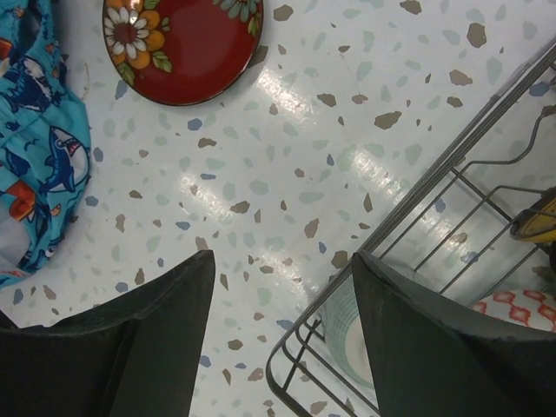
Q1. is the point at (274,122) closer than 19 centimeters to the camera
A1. No

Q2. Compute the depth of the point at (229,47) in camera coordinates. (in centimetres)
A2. Approx. 32.0 centimeters

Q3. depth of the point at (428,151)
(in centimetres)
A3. Approx. 31.3 centimeters

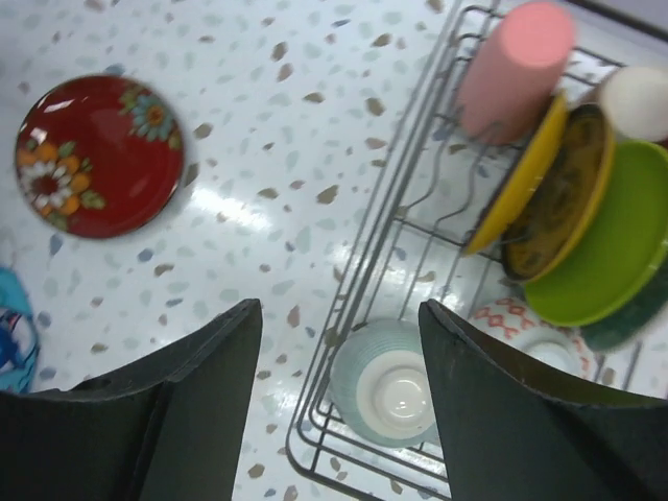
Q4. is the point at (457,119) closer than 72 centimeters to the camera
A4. Yes

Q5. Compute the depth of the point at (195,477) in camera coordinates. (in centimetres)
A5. Approx. 8.5 centimeters

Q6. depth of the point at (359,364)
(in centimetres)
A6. Approx. 33.5 centimeters

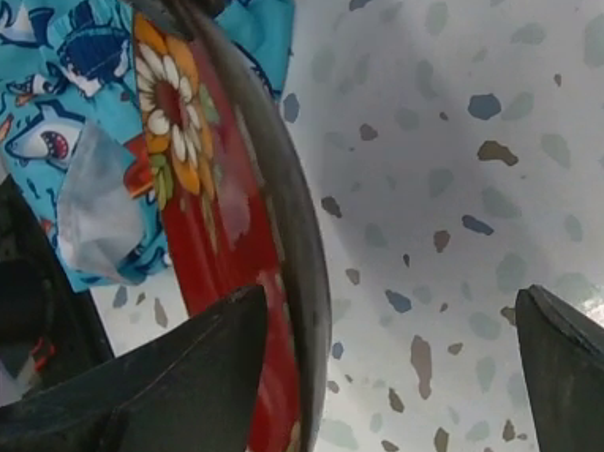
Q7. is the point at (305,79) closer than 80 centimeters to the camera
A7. Yes

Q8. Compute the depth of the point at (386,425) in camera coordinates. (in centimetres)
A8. Approx. 31.9 centimeters

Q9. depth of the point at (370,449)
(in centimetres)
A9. Approx. 32.7 centimeters

